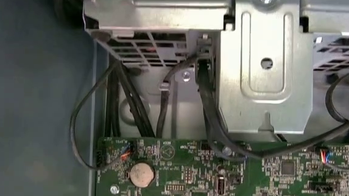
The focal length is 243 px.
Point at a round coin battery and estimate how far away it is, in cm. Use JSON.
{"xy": [141, 174], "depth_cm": 20.0}
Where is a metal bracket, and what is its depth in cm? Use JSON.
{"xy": [265, 62], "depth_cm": 12.7}
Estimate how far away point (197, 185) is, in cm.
20.6
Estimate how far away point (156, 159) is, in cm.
20.7
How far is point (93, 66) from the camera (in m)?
0.198
